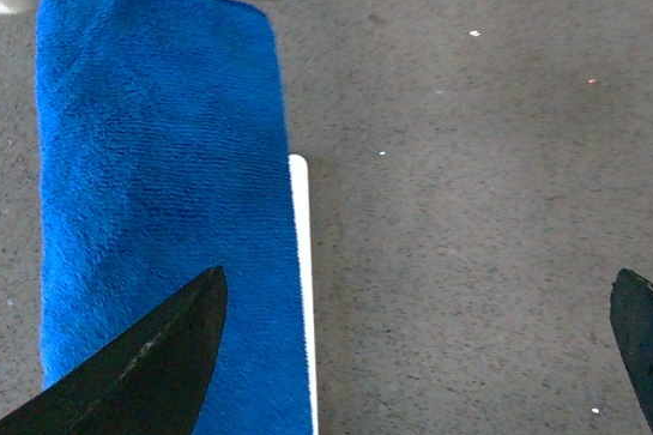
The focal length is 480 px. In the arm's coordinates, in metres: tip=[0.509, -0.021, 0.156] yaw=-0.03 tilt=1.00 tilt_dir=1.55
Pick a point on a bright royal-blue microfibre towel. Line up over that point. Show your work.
Bright royal-blue microfibre towel: at (162, 128)
Spot straight below the gripper: (382, 384)
Offset right in the picture: about -0.101 m
Offset up in the picture: about 0.089 m
Picture right, in the arm's axes = (cos(yaw), sin(yaw)) = (cos(-0.03), sin(-0.03)) = (1.000, -0.030)
Picture up, in the arm's axes = (-sin(yaw), cos(yaw)) = (0.030, 1.000)
Move = offset right * picture right + offset up * picture up = -0.101 * (1.000, -0.030) + 0.089 * (0.030, 1.000) = (-0.098, 0.092) m
New position = tip + move = (0.509, -0.021) + (-0.098, 0.092) = (0.411, 0.071) m
Length of the move = sqrt((-0.098)^2 + 0.092^2) = 0.134 m
Lined up before the move (within 0.02 m)? 0.134 >= 0.02, so no
